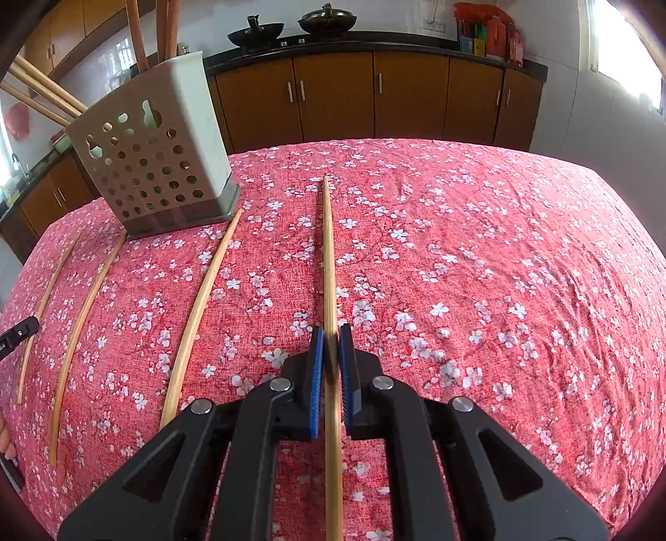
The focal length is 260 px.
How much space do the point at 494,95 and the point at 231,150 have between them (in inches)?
60.30

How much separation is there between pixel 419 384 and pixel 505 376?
4.9 centimetres

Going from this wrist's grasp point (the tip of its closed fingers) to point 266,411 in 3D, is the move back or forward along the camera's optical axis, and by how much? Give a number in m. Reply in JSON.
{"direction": "back", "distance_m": 0.064}

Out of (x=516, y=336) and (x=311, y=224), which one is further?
(x=311, y=224)

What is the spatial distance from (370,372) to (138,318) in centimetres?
16.2

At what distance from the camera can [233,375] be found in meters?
0.119

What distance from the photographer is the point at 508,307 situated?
0.131 m

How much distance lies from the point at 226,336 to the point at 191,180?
12.7 cm

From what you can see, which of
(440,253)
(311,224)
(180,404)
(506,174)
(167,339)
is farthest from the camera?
(506,174)

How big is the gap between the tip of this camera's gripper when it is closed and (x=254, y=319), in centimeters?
4.8

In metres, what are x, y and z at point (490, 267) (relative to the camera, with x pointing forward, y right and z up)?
(0.152, 0.108, 0.002)

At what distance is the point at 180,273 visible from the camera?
16.8 centimetres

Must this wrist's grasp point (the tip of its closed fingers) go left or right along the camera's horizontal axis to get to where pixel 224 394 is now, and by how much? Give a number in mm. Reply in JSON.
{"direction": "left", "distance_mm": 56}

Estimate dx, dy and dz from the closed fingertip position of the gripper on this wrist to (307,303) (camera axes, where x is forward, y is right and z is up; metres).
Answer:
(0.016, -0.015, 0.018)

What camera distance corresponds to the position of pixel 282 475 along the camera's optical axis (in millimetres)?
86

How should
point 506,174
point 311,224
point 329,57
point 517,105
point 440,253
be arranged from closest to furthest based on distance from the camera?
point 440,253 → point 311,224 → point 506,174 → point 329,57 → point 517,105

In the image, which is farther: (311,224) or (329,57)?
(329,57)

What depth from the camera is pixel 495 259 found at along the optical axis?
0.514ft

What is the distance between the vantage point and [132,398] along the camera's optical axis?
4.17 inches

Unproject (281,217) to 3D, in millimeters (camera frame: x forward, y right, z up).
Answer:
(200, -41, 42)

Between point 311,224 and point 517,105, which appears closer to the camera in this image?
point 311,224

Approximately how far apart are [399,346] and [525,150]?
196.3cm

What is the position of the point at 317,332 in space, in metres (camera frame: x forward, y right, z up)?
(0.112, -0.007, -0.027)

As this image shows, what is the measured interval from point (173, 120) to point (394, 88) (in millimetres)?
1277

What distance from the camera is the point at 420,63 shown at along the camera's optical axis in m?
0.910

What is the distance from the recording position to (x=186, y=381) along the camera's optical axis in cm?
11.6

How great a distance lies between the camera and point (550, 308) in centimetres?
12.5
